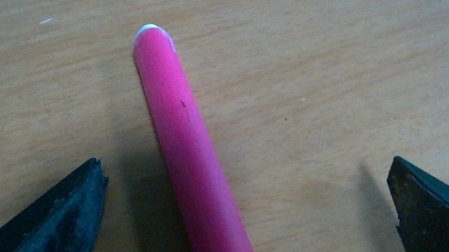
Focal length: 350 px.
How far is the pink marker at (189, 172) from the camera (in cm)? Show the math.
True size ≈ 1.5 cm
Endpoints: (171, 179), (219, 163)
Size in the image = sqrt((219 - 171)^2 + (179 - 163)^2) = 51 px
Depth = focal length * true size / size in the image = 350 * 1.5 / 51 = 10.3 cm
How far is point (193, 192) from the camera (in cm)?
9.4
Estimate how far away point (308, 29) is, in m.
0.154
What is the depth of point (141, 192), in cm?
10.7
